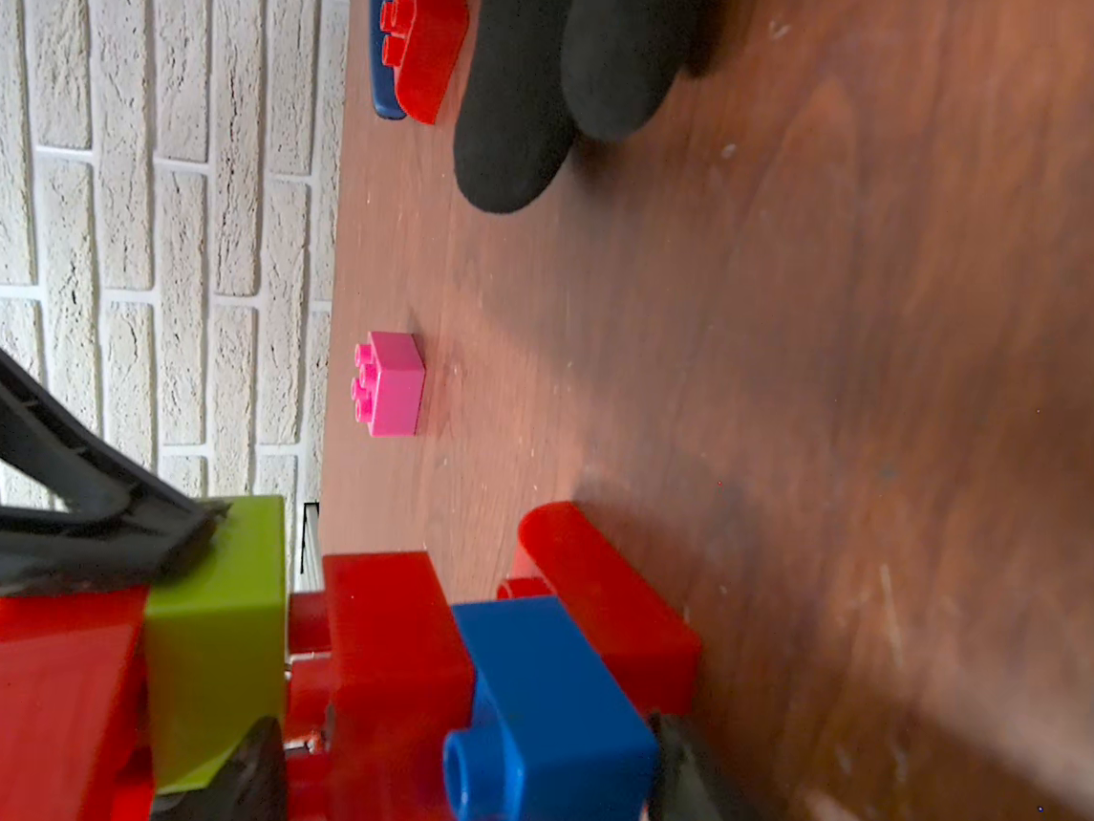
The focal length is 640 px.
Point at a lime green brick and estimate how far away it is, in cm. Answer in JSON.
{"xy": [212, 612], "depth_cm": 9.6}
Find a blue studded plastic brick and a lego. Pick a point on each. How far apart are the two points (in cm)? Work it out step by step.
Blue studded plastic brick: pixel (549, 767), depth ≈ 7.7 cm
Lego: pixel (390, 369), depth ≈ 25.4 cm
Difference in the image plane ≈ 6.6 cm
Depth difference = 25.4 - 7.7 = 17.7 cm
Distance = √(difference in the image plane² + depth difference²) = √(6.6² + 17.7²) = 18.9 cm
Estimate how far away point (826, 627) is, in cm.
7.7
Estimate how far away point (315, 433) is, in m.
0.70
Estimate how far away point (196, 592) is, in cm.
9.8
